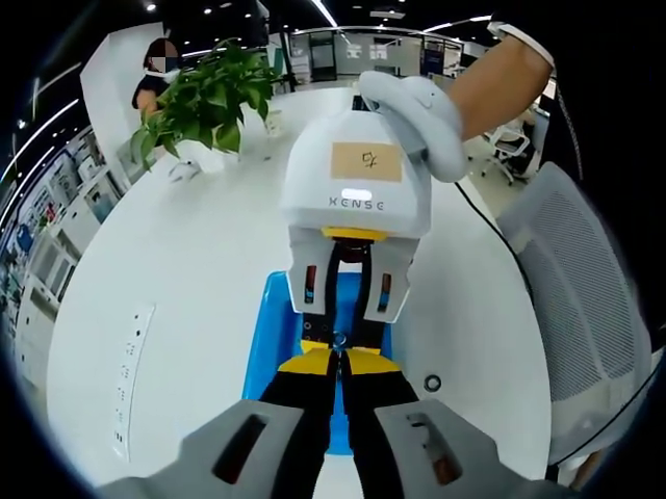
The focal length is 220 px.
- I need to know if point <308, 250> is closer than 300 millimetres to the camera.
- yes
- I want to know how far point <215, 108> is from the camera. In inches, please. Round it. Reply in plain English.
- Point <215, 108> appears at a camera distance of 14 inches.
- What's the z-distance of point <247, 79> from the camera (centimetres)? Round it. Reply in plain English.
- Along the camera's viewing axis, point <247, 79> is 34 centimetres out.
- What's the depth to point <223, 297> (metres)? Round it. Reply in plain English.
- Along the camera's viewing axis, point <223, 297> is 0.26 metres out.
